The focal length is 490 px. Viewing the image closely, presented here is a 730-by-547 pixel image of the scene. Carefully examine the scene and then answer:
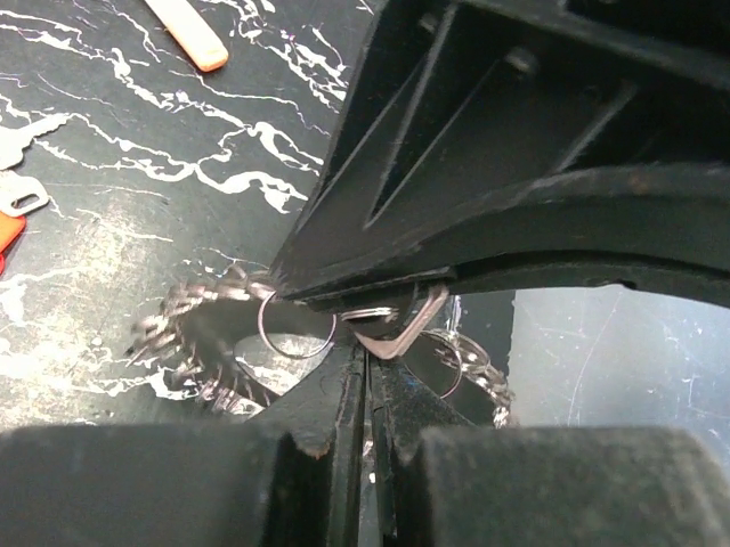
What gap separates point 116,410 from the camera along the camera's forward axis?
261mm

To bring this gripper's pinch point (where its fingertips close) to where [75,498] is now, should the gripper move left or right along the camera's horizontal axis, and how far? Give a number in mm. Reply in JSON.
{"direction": "left", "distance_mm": 19}

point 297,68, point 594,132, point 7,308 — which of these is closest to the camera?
point 594,132

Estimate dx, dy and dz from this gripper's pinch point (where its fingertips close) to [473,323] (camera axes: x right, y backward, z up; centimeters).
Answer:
(8.2, -22.5, -1.9)

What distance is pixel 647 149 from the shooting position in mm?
68

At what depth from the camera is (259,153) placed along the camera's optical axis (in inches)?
13.56

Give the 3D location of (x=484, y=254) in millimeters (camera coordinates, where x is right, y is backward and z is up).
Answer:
(22, -89, 3)

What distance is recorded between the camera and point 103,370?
0.866ft

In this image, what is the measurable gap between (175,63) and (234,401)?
231 mm

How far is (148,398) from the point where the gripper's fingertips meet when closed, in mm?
175

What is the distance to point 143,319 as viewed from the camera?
0.917ft

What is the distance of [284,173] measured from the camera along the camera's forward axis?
0.347 m

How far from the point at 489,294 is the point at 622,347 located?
0.150 m

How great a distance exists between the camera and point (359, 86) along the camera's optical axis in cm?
11.2

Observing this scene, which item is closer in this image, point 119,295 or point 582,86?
point 582,86

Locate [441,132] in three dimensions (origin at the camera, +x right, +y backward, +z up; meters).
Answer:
(0.016, -0.101, 0.029)

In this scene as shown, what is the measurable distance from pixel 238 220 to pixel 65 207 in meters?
0.097

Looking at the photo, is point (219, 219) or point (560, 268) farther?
point (219, 219)

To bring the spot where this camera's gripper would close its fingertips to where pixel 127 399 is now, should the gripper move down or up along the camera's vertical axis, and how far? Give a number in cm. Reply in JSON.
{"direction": "down", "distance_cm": 4.8}

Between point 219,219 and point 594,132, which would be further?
point 219,219

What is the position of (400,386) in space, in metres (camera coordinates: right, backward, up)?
(0.007, -0.096, -0.022)

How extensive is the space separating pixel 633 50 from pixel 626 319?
1.470ft

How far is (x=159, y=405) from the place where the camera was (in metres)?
0.270

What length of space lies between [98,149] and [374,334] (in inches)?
10.24

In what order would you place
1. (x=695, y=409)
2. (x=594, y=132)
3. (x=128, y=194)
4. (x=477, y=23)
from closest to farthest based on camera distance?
1. (x=594, y=132)
2. (x=477, y=23)
3. (x=128, y=194)
4. (x=695, y=409)

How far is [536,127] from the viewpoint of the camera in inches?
3.30

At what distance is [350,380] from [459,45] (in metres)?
0.068
